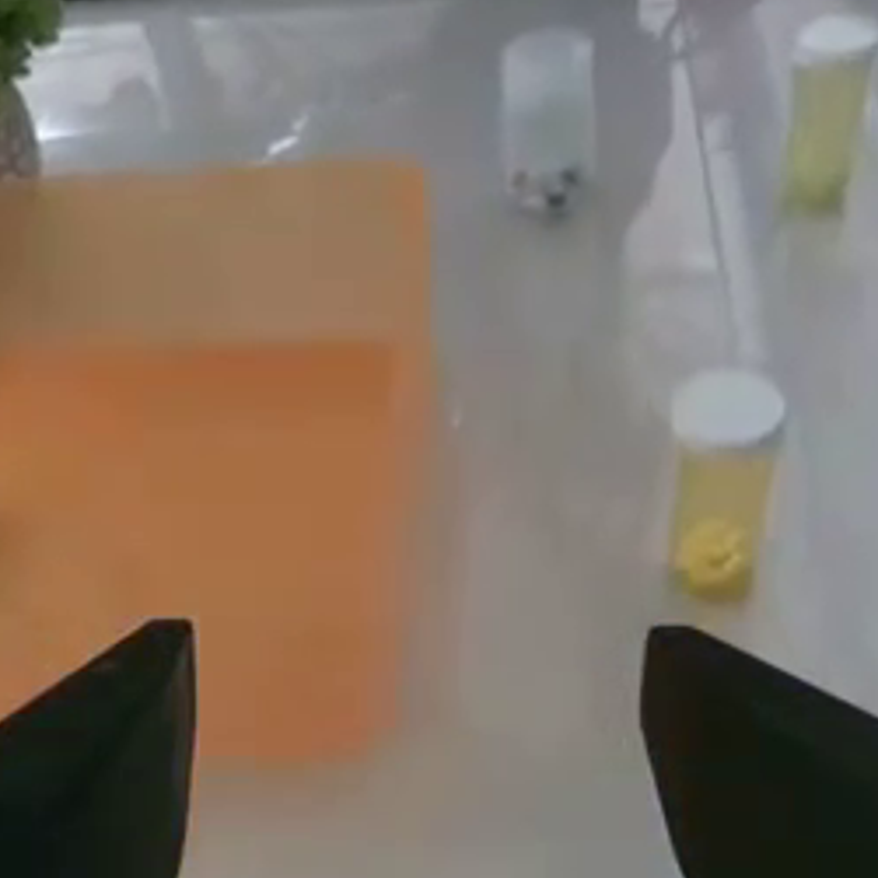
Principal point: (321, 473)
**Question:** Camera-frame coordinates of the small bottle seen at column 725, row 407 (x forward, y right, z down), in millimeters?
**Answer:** [274, 98, -16]

